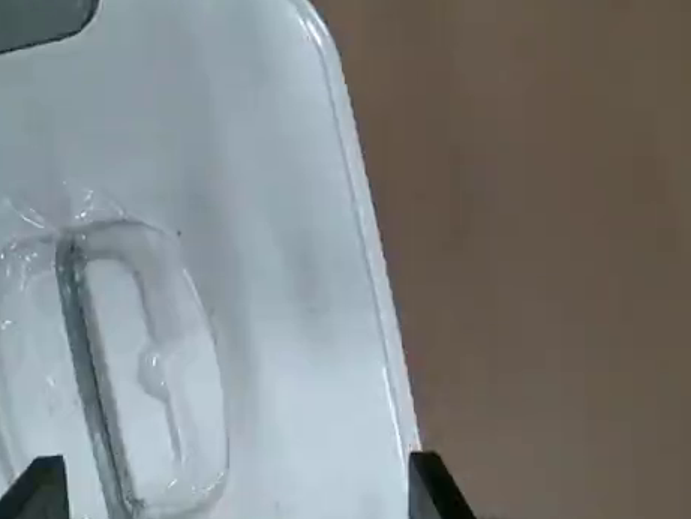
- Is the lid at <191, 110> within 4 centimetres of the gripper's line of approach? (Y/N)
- N
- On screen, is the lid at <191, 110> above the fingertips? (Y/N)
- Y
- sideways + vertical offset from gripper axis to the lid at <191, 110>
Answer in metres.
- left by 0.024 metres / up by 0.101 metres
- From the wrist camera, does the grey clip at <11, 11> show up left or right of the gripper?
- left
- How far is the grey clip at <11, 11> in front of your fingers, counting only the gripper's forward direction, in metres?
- 0.079 metres
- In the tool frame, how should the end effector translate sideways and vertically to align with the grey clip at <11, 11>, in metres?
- left by 0.092 metres / up by 0.139 metres
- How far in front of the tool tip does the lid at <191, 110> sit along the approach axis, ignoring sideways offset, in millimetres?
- 77 millimetres
